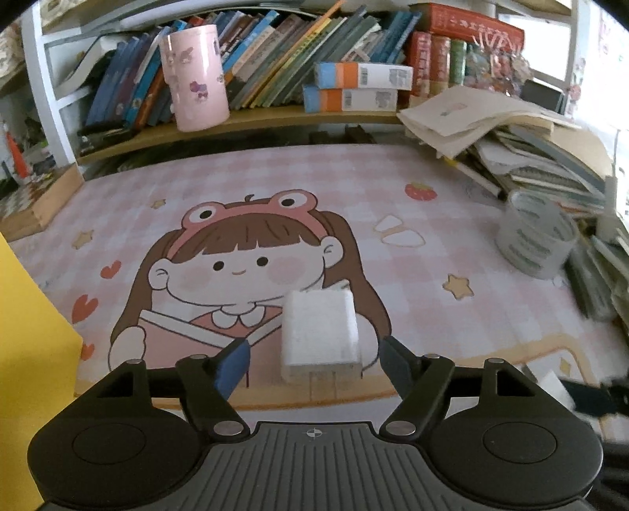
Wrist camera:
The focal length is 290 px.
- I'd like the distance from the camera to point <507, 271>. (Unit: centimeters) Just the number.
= 22.2
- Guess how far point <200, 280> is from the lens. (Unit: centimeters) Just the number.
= 22.6
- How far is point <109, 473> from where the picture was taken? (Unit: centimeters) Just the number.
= 3.7
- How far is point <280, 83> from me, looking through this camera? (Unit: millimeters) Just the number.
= 412
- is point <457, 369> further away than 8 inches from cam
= No.
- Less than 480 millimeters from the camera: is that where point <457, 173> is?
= Yes.
